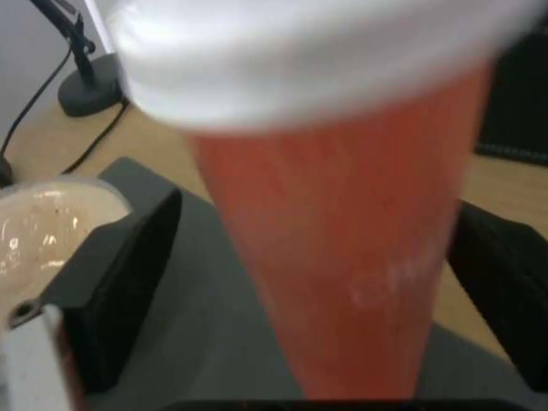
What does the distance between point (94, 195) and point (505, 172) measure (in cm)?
34.8

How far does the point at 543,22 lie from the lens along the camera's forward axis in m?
0.23

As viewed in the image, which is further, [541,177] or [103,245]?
[541,177]

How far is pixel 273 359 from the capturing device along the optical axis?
0.678 ft

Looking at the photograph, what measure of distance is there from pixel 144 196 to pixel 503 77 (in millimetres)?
352

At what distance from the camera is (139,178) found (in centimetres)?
36.4

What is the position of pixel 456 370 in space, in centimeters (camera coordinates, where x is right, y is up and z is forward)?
(10.9, -7.4, 18.0)

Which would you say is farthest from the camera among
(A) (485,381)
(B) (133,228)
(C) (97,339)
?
(A) (485,381)

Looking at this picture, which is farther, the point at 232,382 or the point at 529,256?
the point at 232,382

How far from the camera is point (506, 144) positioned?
267 millimetres

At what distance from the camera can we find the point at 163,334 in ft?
0.76

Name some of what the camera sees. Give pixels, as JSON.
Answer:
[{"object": "cup", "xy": [346, 239]}]

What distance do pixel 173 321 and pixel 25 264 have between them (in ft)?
0.43

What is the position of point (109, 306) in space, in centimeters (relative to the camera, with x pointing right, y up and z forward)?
(-4.1, -1.9, 7.7)

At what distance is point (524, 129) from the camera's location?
0.25m

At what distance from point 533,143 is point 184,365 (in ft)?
1.03

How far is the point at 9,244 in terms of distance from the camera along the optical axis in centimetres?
24.9

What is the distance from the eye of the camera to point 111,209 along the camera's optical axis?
0.22m
